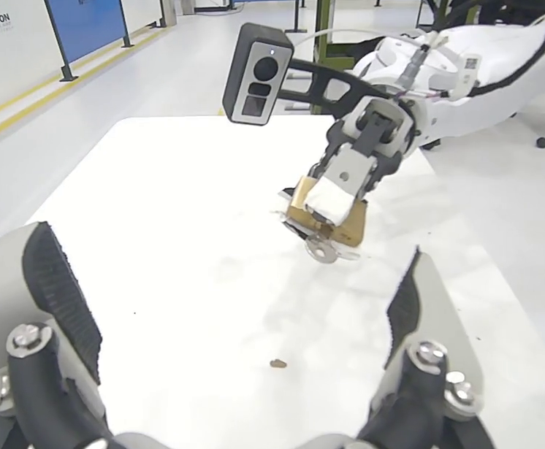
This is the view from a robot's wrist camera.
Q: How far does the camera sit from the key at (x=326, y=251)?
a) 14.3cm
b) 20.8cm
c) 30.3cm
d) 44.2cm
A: b
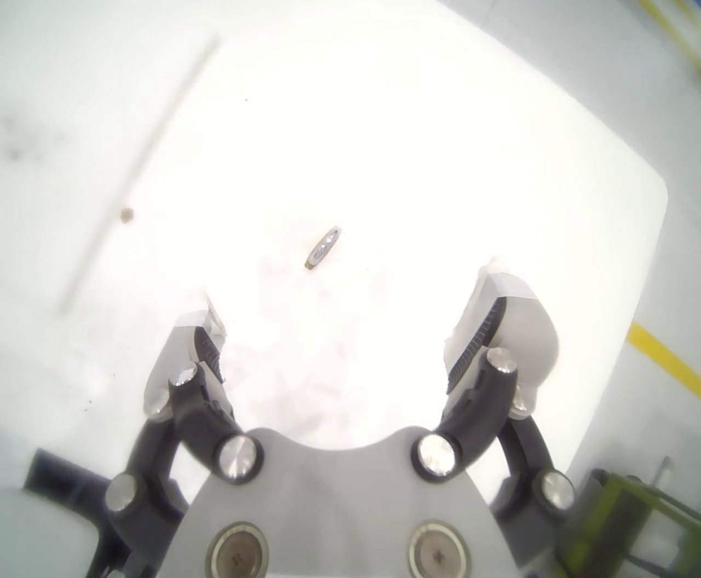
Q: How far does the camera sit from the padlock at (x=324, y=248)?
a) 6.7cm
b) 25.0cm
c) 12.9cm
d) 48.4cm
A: b
